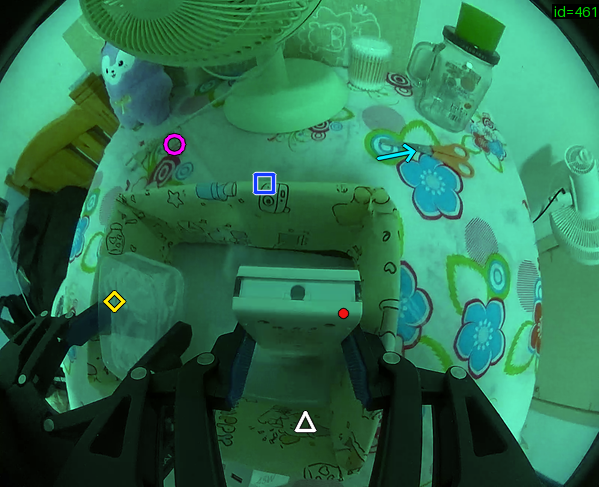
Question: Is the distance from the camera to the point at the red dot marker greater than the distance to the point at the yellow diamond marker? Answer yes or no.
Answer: no

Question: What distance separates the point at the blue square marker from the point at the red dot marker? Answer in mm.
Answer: That's roughly 79 mm.

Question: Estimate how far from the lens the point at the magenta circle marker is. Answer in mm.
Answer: It's roughly 267 mm from the lens.

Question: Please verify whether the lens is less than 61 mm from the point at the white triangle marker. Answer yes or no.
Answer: no

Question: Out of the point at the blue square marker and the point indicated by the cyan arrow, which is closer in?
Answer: Should be the point at the blue square marker.

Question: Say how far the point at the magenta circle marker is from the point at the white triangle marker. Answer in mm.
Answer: Looks like 357 mm.

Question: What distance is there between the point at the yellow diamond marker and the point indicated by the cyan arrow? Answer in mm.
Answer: About 319 mm, straight-line.

